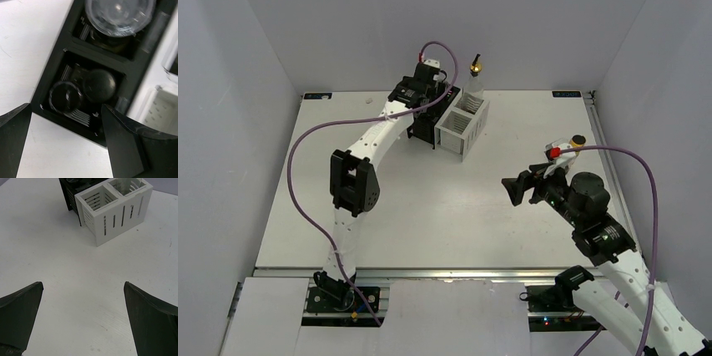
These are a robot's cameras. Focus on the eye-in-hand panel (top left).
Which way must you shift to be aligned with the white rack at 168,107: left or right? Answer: right
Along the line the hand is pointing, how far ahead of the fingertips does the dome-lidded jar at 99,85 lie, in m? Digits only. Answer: 0.027
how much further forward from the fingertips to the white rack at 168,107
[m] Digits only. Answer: 0.054
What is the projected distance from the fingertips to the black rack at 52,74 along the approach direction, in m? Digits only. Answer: 0.044
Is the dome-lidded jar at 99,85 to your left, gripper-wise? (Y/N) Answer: N
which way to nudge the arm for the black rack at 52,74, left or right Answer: left
